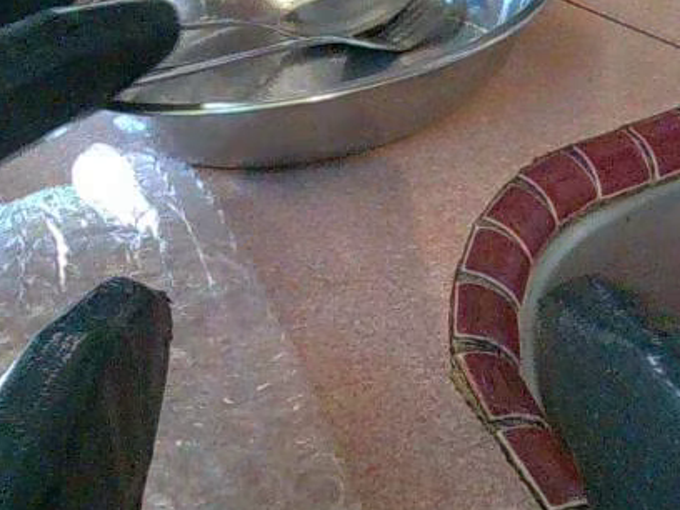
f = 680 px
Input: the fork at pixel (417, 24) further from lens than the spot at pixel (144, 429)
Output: yes
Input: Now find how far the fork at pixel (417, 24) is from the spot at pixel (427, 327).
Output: 154 mm or so.
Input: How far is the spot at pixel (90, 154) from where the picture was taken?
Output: About 229 mm from the camera.
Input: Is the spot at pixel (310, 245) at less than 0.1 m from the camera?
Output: no
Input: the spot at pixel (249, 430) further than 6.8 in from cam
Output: no
